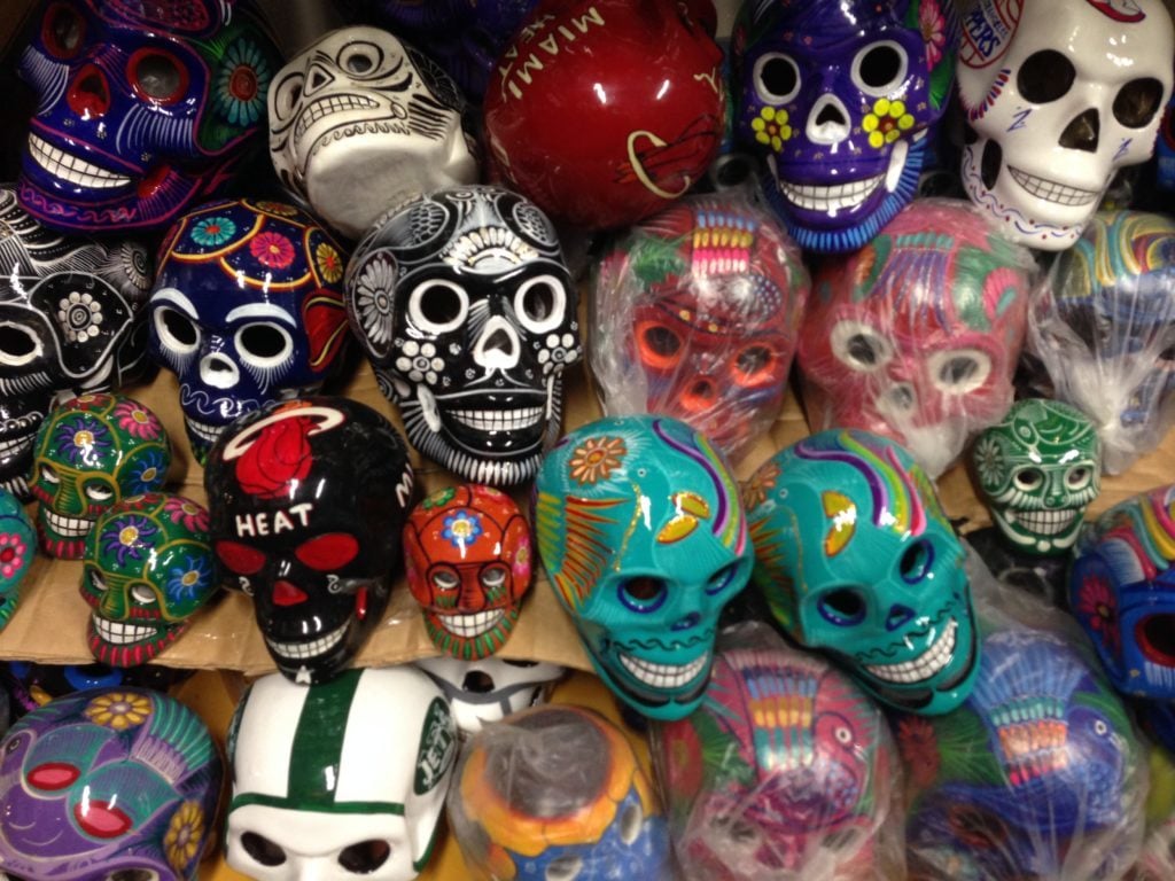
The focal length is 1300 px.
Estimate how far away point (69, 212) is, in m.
0.761
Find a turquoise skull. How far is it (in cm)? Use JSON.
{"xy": [643, 553], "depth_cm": 63.2}
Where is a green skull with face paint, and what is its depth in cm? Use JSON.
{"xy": [866, 567], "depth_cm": 64.5}
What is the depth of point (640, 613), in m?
0.652
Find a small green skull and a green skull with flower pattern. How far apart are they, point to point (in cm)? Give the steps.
Small green skull: at (1039, 474), depth ≈ 74.2 cm
Green skull with flower pattern: at (146, 576), depth ≈ 69.6 cm
Difference in the image plane ≈ 49.8 cm
Depth difference = 74.2 − 69.6 = 4.6 cm
Distance = √(difference in the image plane² + depth difference²) = √(49.8² + 4.6²) = 50.0 cm
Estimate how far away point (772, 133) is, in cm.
73.8
